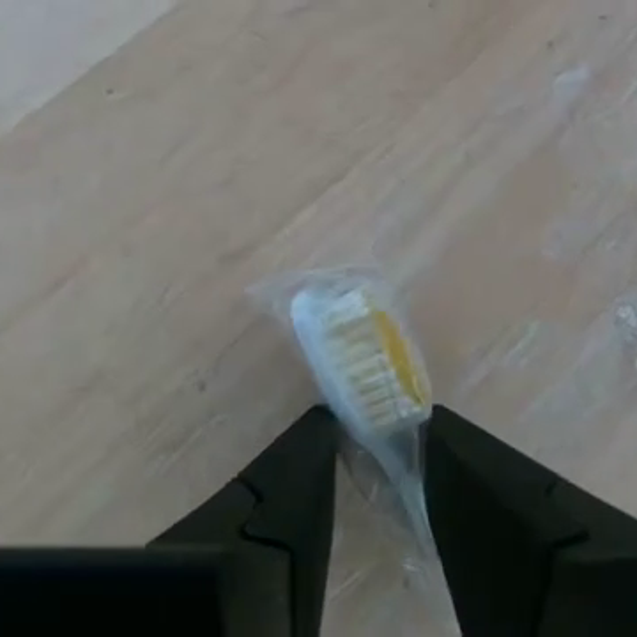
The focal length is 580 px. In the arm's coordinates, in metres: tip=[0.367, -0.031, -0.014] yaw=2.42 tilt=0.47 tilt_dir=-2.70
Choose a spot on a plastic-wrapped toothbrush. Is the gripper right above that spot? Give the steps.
Plastic-wrapped toothbrush: pixel (358, 354)
Spot straight below the gripper: (372, 424)
Offset right in the picture ≈ -0.007 m
Offset up in the picture ≈ 0.012 m
Picture right, in the arm's axes = (cos(yaw), sin(yaw)) = (cos(2.42), sin(2.42)) = (-0.751, 0.661)
Picture up, in the arm's axes = (-sin(yaw), cos(yaw)) = (-0.661, -0.751)
Move = offset right · picture right + offset up · picture up = -0.007 · (-0.751, 0.661) + 0.012 · (-0.661, -0.751) = (-0.003, -0.014) m
Goal = tip + move = (0.367, -0.031) + (-0.003, -0.014) = (0.364, -0.045) m
Distance to move = √((-0.003)² + (-0.014)²) = 0.014 m
Lined up (within 0.02 m)? 0.014 < 0.02, so yes
